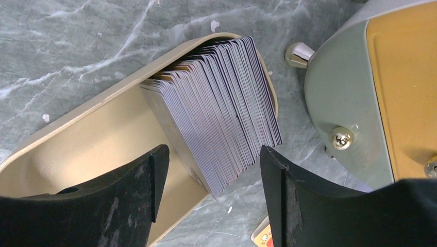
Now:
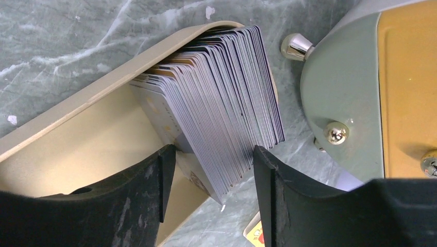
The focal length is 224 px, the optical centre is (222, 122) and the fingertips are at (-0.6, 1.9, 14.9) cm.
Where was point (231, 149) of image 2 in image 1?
[226, 148]
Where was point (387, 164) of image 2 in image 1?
[395, 170]
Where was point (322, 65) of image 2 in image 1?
[321, 71]
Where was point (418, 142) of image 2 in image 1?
[420, 147]
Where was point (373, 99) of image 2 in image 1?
[372, 104]
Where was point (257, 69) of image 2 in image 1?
[251, 73]
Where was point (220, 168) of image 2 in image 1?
[216, 166]
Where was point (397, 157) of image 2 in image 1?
[403, 162]
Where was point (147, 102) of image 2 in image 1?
[153, 102]
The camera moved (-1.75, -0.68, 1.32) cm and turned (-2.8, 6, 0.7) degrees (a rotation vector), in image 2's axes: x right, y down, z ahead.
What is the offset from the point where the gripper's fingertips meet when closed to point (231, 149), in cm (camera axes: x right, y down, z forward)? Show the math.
Match in image 1: (226, 148)
Lens distortion: small
With the camera's turn undone = (226, 148) rotated by (2.8, -6, -0.7) degrees = (203, 137)
Disparity in x = 203 - 231 = -28 px
Pixels from centre = 203 - 222 = -19 px
Depth = (focal length * move right - pixels from centre * move ahead) / disparity = (224 * (-1.75) - (-19) * 1.32) / (-28) = (-392 - (-25.08)) / (-28) = -366.92 / (-28) = 13.1 cm
Right of the camera = (x - centre x) * depth / focal length = (231 - 222) * 13.1 / 224 = 0.5 cm
Down from the camera = (y - centre y) * depth / focal length = (149 - 122) * 13.1 / 224 = 1.6 cm
From the fingertips = (right, down, depth) - fingertips = (0.5, 1.6, 13.1) - (-0.6, 1.9, 14.9) = (1.1, -0.3, -1.8) cm
Would closing now pinch that exact spot? maybe
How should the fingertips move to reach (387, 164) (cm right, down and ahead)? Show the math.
Match in image 1: (395, 170)
Lens distortion: small
With the camera's turn undone = (395, 170) rotated by (2.8, -6, -0.7) degrees = (359, 154)
Disparity in x = 359 - 387 = -28 px
Pixels from centre = 359 - 222 = 137 px
Depth = (focal length * move right - pixels from centre * move ahead) / disparity = (224 * (-1.75) - 137 * 1.32) / (-28) = (-392 - 180.84) / (-28) = -572.84 / (-28) = 20.5 cm
Right of the camera ≈ 15.3 cm
Down from the camera ≈ 3.9 cm
From the fingertips = (right, down, depth) - fingertips = (15.3, 3.9, 20.5) - (-0.6, 1.9, 14.9) = (15.9, 2.0, 5.6) cm
Would closing now pinch that exact spot? no
